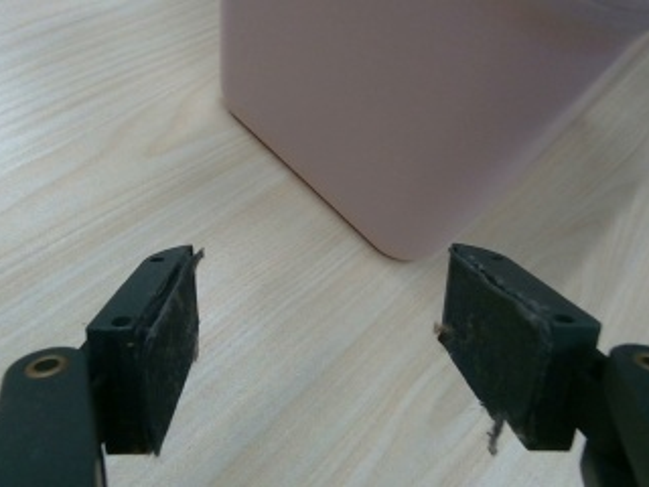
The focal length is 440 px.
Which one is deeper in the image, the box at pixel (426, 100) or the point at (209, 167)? The point at (209, 167)
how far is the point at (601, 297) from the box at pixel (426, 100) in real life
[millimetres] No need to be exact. 150mm
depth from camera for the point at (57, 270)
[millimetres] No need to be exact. 173mm
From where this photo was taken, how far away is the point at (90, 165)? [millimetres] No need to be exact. 203mm
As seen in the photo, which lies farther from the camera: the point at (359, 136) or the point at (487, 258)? The point at (359, 136)
